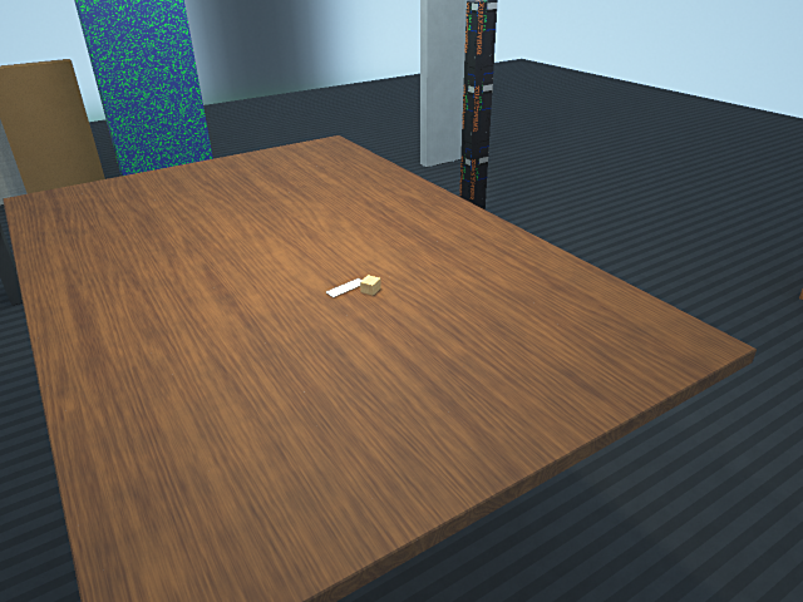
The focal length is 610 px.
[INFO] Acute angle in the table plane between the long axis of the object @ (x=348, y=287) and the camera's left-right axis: 41 deg
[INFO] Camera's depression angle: 31 deg
